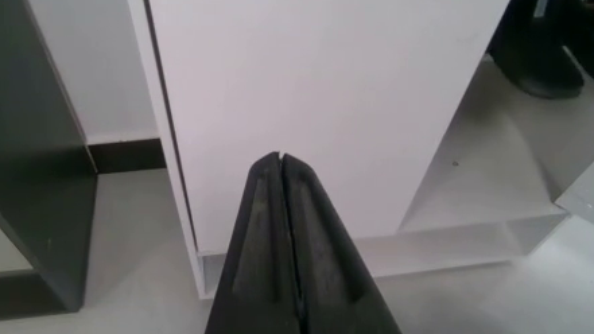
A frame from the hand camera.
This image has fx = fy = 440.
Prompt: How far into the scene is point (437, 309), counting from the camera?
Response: 62.5 cm

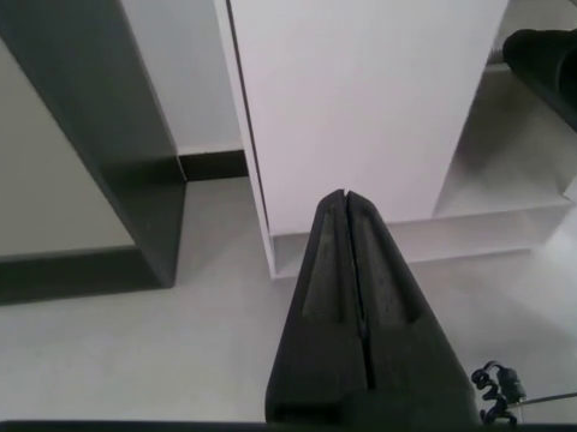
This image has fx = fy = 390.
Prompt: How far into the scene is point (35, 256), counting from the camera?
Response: 55.3 cm

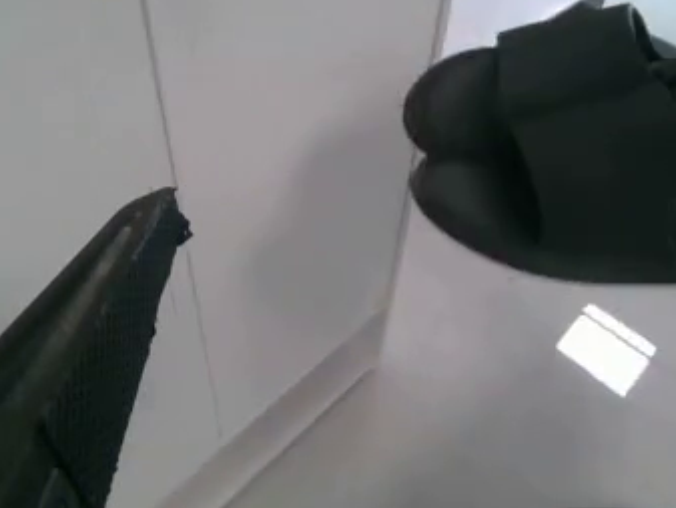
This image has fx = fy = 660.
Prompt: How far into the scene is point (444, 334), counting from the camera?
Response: 92.7 cm

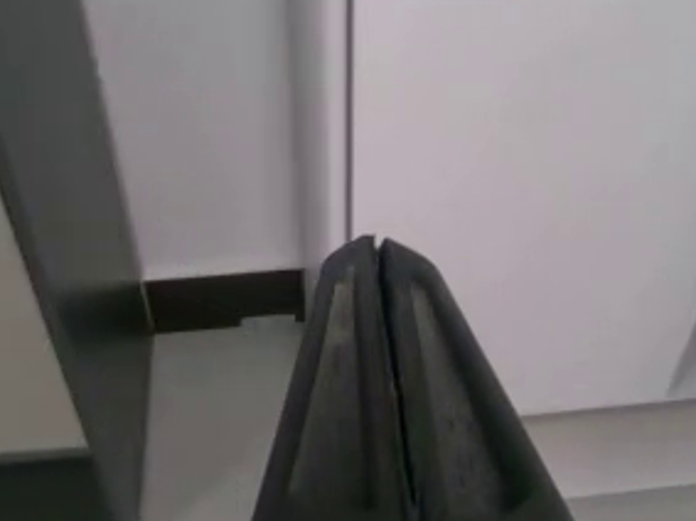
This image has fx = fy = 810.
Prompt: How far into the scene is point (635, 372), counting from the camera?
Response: 56.4 cm

